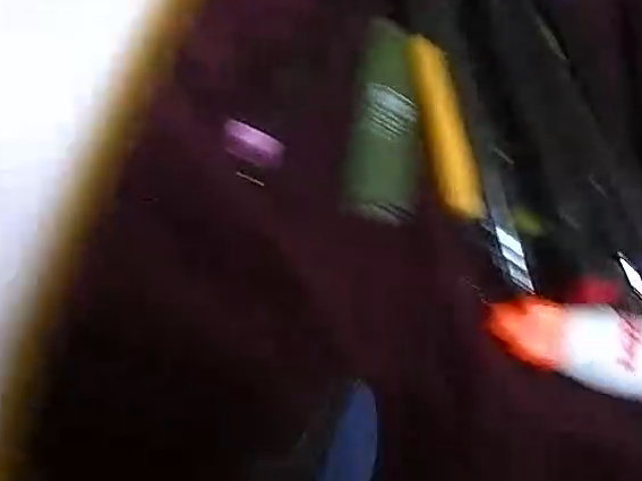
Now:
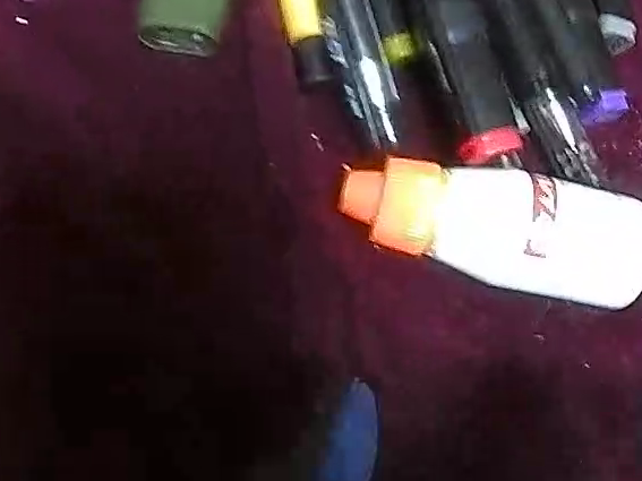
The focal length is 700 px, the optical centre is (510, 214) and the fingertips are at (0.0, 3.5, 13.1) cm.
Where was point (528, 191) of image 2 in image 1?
[623, 330]
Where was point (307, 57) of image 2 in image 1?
[467, 227]
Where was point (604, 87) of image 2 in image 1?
out of view
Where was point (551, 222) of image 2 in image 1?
[639, 351]
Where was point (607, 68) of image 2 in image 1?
out of view
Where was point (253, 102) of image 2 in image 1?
[433, 260]
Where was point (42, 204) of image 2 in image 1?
[288, 329]
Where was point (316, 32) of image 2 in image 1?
[474, 209]
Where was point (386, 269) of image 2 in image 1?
[524, 380]
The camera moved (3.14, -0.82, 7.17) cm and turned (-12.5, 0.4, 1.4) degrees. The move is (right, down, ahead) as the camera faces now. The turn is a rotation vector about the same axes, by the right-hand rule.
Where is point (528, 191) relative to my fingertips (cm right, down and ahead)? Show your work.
In image 1: (623, 330)
Lens distortion: small
With the camera's turn undone = (623, 330) rotated by (12.5, -0.4, -1.4) degrees = (618, 173)
Shift in x = 618 - 528 = 90 px
Pixels from centre = 618 - 510 = 108 px
Depth = (focal length · move right - pixels from centre · move ahead) / shift = (700 · 3.14 - 108 · 7.17) / 90 = (2198 - 774.36) / 90 = 1423.64 / 90 = 15.8 cm
Right of the camera = (x - centre x) · depth / focal length = (528 - 510) · 15.8 / 700 = 0.4 cm
Down from the camera = (y - centre y) · depth / focal length = (191 - 214) · 15.8 / 700 = -0.5 cm
Offset = (right, down, depth) - fingertips = (0.4, -0.5, 15.8) - (0.0, 3.5, 13.1) = (0.4, -4.0, 2.7) cm
Between the fingers? no
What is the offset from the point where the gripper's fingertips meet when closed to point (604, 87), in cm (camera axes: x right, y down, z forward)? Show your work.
In image 1: out of view, so can't triangulate
Depth ≈ 18.4 cm
Right of the camera = (x - centre x) · depth / focal length = (604 - 510) · 18.4 / 700 = 2.5 cm
Down from the camera = (y - centre y) · depth / focal length = (87 - 214) · 18.4 / 700 = -3.3 cm
Offset = (right, down, depth) - fingertips = (2.5, -3.3, 18.4) - (0.0, 3.5, 13.1) = (2.5, -6.8, 5.3) cm
Between the fingers? no
